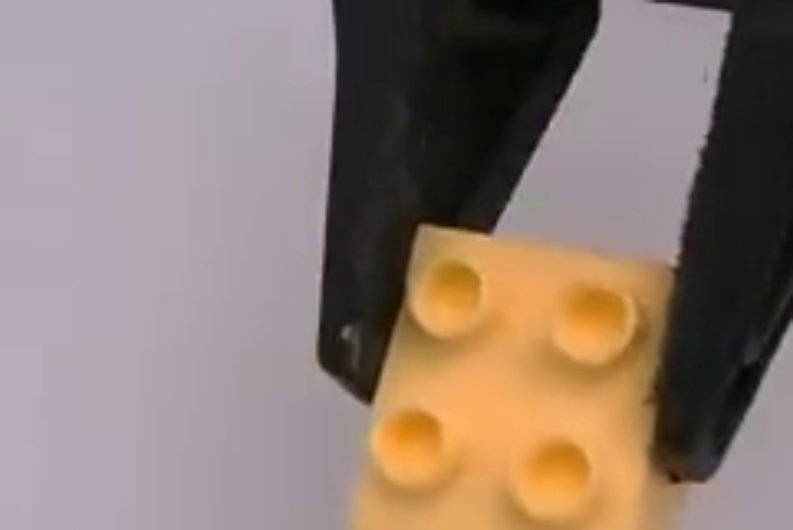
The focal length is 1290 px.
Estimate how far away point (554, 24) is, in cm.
17.0
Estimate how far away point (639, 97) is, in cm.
43.5
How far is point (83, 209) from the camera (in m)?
0.379
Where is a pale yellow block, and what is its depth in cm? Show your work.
Pixel: (518, 505)
Opposite edges: (371, 436), (678, 493)
Apparent span = sqrt((678 - 371)^2 + (493 - 436)^2) = 312 px
Physical span ≈ 3.3 cm
Distance = focal length * physical span / apparent span = 1290 * 3.3 / 312 = 13.6 cm
